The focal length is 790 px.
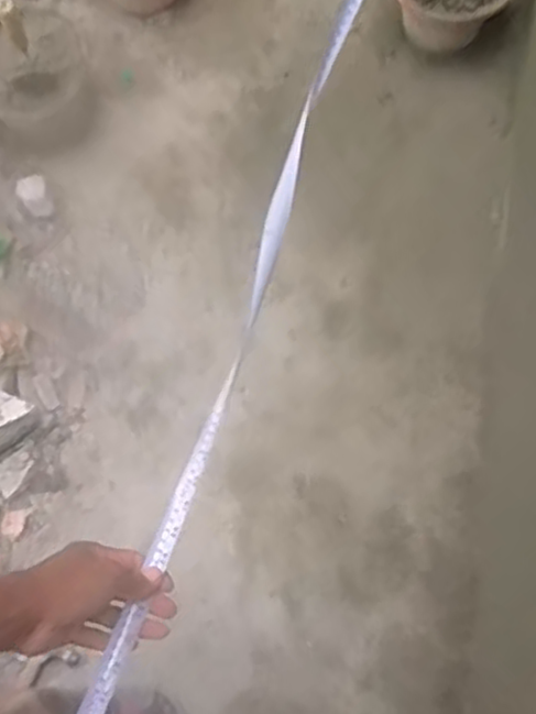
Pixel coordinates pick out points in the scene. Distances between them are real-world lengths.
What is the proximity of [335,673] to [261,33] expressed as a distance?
132.2cm

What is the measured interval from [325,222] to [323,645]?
84.1 cm

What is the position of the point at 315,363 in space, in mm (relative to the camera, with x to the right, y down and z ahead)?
(91, 16, 1542)

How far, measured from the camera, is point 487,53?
74.34 inches

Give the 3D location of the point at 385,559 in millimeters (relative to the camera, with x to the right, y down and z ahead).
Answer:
(211, 362, 1385)

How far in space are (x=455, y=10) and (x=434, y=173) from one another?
0.309m

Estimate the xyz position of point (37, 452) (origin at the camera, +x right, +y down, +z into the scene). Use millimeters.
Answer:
(-418, 175, 1425)

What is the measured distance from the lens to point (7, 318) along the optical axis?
1.521 m

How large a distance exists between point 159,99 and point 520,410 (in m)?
0.974

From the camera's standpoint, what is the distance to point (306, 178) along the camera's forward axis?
169.8 cm

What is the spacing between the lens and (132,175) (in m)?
1.657

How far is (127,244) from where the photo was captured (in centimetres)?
160.8

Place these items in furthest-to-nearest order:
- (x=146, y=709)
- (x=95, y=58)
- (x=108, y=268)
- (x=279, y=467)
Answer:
(x=95, y=58), (x=108, y=268), (x=279, y=467), (x=146, y=709)

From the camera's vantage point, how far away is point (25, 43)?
1.573 metres

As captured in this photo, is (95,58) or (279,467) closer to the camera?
(279,467)

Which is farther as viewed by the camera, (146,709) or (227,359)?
(227,359)

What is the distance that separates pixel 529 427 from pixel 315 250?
1.800 ft

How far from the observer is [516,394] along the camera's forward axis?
1460mm

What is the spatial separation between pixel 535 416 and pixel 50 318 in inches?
36.47

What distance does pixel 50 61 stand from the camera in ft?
5.189

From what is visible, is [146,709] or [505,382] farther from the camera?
[505,382]

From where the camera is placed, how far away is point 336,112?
175.3 centimetres

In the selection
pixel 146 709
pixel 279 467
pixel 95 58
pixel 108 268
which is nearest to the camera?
pixel 146 709
